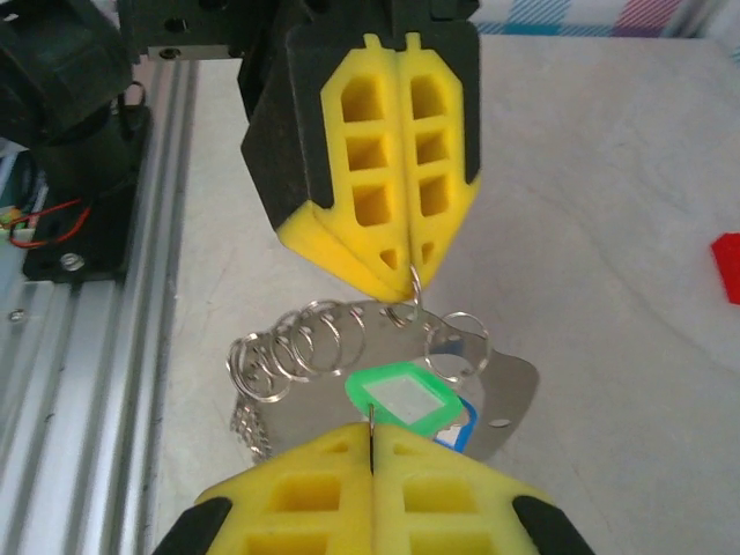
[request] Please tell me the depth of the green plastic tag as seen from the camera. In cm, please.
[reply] 11.5
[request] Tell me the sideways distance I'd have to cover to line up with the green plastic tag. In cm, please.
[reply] 1.0 to the right
